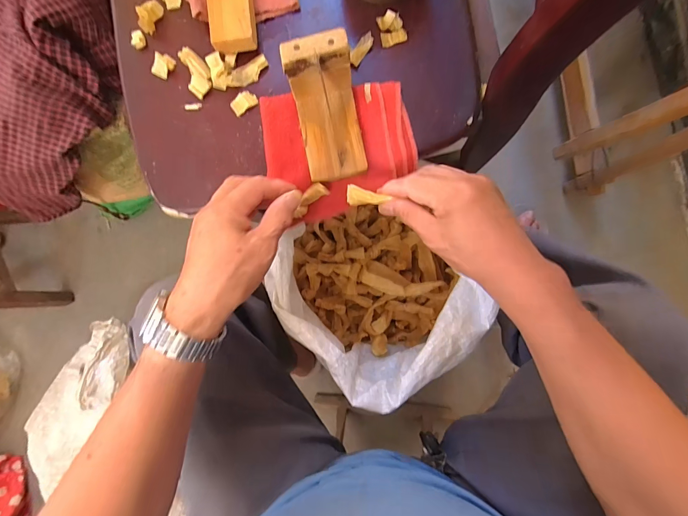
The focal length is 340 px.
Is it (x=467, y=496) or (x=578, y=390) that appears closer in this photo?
(x=578, y=390)

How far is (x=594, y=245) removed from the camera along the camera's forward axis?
0.80 metres

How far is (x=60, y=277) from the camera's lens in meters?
0.87

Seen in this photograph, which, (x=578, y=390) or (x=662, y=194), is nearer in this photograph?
(x=578, y=390)

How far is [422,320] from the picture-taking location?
56.1 centimetres

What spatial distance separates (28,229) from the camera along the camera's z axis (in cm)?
87.3

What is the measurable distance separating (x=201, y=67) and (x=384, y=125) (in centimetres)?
21.4

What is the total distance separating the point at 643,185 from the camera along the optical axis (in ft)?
2.47

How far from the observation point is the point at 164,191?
0.38m

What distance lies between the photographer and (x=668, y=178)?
739 mm

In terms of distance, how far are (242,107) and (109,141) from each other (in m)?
0.34

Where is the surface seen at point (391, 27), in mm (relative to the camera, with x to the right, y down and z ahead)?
(52, -252, 370)

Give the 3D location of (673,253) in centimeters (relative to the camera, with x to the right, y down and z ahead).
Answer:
(73.7, -1.1, 75.7)

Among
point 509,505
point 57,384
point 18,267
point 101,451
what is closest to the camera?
point 101,451

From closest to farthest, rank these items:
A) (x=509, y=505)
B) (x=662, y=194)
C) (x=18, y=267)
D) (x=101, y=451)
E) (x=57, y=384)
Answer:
(x=101, y=451) → (x=509, y=505) → (x=57, y=384) → (x=662, y=194) → (x=18, y=267)

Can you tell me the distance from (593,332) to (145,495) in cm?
34.1

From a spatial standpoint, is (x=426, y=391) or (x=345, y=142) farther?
(x=426, y=391)

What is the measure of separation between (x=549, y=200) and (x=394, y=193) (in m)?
0.61

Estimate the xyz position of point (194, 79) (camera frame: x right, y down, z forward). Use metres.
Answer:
(-0.167, -0.199, 0.378)

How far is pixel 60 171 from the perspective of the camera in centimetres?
52.3

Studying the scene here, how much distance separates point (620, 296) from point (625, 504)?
17.5cm

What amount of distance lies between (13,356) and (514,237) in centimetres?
116.6

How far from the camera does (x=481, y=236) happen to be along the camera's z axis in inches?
10.16
